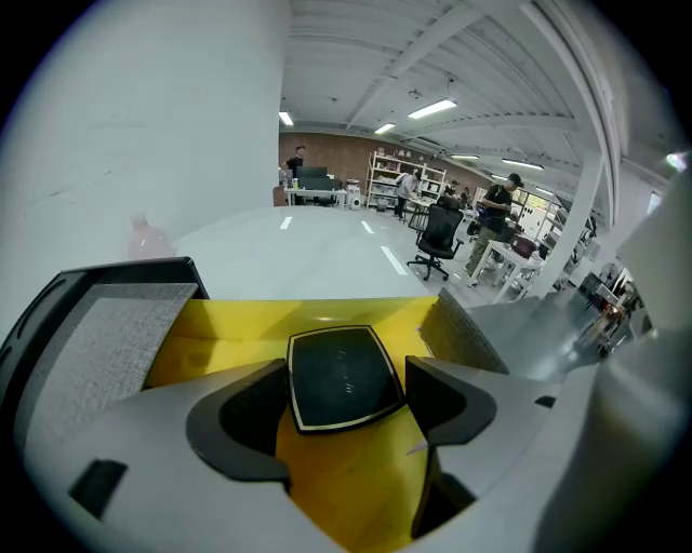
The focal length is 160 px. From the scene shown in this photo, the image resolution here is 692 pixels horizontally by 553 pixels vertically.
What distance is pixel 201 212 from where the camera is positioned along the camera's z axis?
0.395 m

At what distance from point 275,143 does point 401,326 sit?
5.599 feet

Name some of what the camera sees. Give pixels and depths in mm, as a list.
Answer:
- black compact (343, 373): 97 mm
- open makeup box (216, 341): 108 mm

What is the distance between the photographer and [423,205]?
347.0 cm

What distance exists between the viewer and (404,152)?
14.126 ft

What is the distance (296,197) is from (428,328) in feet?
13.904

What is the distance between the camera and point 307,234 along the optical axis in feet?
1.051

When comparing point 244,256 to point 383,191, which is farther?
point 383,191

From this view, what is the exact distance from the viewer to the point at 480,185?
179.92 inches

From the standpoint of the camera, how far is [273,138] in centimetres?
101.5

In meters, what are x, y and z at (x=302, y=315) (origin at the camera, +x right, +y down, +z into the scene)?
(-0.032, 0.026, 0.115)

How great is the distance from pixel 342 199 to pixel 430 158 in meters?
3.793

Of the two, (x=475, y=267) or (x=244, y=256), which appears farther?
(x=475, y=267)

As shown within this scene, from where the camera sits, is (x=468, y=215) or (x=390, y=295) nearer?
(x=390, y=295)

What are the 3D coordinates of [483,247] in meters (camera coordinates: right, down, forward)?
(2.120, -0.507, 2.041)

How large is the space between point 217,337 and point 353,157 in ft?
18.691

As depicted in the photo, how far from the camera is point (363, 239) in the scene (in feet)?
1.105

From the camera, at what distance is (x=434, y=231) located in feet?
7.148
